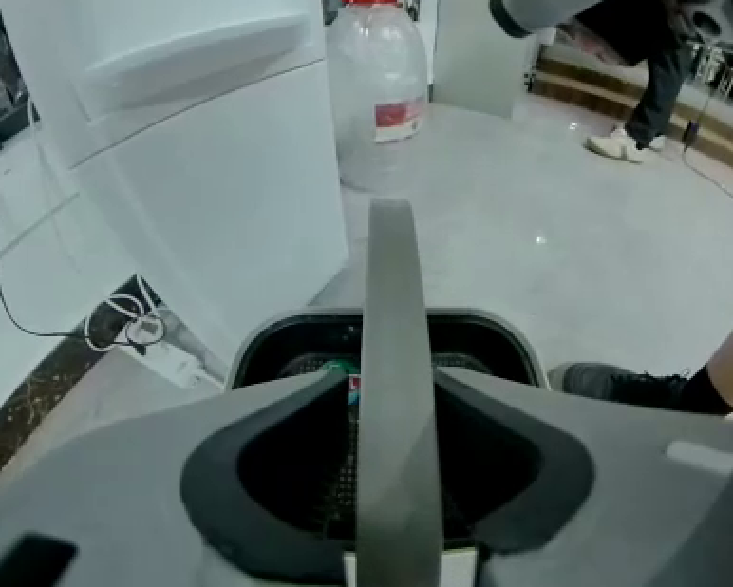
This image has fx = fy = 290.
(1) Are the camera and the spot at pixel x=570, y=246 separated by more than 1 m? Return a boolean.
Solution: false
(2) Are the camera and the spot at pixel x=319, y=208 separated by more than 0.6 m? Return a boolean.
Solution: false
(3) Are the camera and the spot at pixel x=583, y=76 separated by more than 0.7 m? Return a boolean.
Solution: true
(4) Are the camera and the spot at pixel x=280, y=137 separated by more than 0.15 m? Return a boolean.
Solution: true
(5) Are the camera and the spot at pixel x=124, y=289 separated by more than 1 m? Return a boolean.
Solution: false
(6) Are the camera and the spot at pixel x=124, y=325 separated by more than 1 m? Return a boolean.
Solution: false
